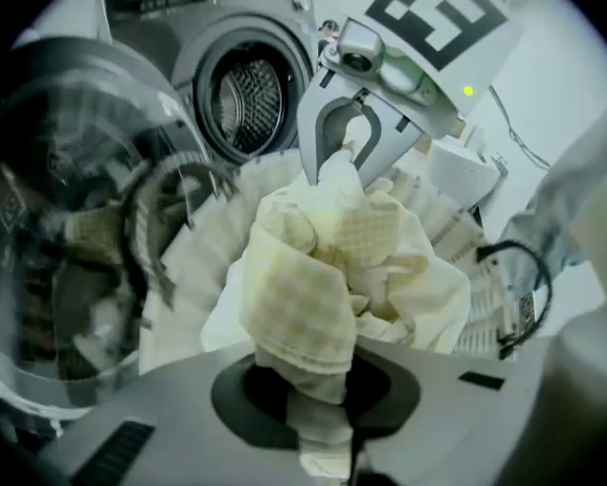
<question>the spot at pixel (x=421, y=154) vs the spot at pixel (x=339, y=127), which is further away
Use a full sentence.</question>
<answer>Between the spot at pixel (x=339, y=127) and the spot at pixel (x=421, y=154), the one that lies farther from the camera is the spot at pixel (x=421, y=154).</answer>
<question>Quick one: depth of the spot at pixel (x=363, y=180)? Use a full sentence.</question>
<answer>The camera is separated from the spot at pixel (x=363, y=180) by 4.7 inches.</answer>
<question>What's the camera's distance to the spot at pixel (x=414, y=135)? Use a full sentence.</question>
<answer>The distance between the lens and the spot at pixel (x=414, y=135) is 3.3 inches.</answer>
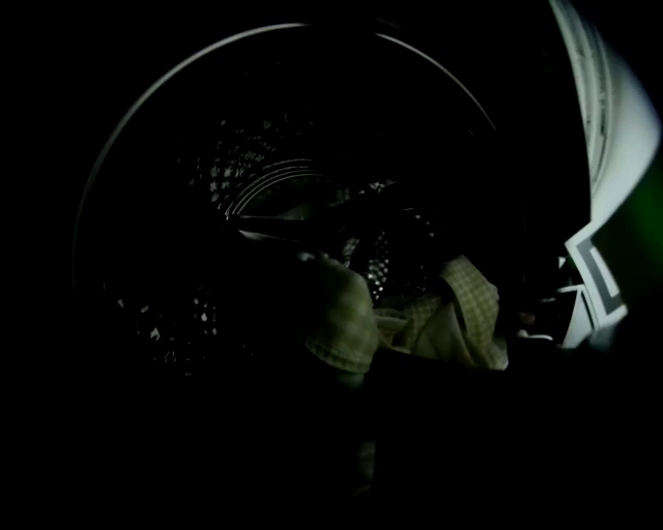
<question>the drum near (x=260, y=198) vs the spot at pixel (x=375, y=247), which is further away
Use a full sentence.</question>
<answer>Between the spot at pixel (x=375, y=247) and the drum near (x=260, y=198), the one that lies farther from the camera is the spot at pixel (x=375, y=247).</answer>
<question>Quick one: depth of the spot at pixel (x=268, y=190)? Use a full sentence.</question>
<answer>The camera is separated from the spot at pixel (x=268, y=190) by 13.4 inches.</answer>
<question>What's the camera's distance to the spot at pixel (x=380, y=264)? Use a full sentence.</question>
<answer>The distance between the lens and the spot at pixel (x=380, y=264) is 18.1 inches.</answer>
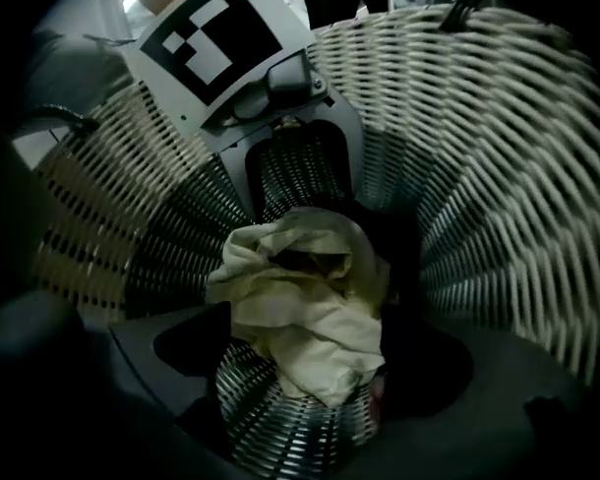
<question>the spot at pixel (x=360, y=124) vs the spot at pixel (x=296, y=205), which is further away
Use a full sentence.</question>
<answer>Between the spot at pixel (x=296, y=205) and the spot at pixel (x=360, y=124), the one that lies farther from the camera is the spot at pixel (x=296, y=205).</answer>
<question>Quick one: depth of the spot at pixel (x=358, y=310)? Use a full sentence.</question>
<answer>The camera is separated from the spot at pixel (x=358, y=310) by 7.8 inches.</answer>
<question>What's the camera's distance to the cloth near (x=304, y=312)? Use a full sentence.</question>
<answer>The distance between the lens and the cloth near (x=304, y=312) is 7.1 inches.</answer>
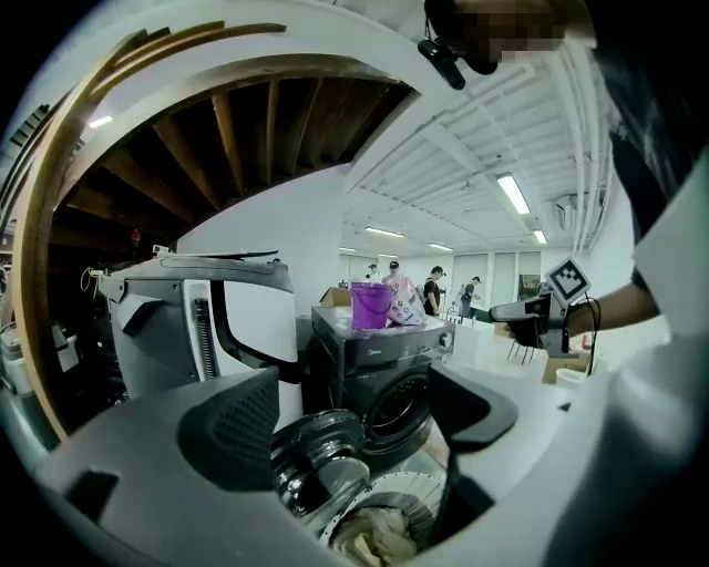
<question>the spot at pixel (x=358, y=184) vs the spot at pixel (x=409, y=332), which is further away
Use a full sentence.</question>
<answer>Between the spot at pixel (x=409, y=332) and the spot at pixel (x=358, y=184), the one that lies farther from the camera is the spot at pixel (x=358, y=184).</answer>
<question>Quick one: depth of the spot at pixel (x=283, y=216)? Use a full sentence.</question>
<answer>The camera is separated from the spot at pixel (x=283, y=216) by 64.1 inches.</answer>
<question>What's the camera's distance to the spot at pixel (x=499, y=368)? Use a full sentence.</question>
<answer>The distance between the lens and the spot at pixel (x=499, y=368) is 83.4 inches.</answer>
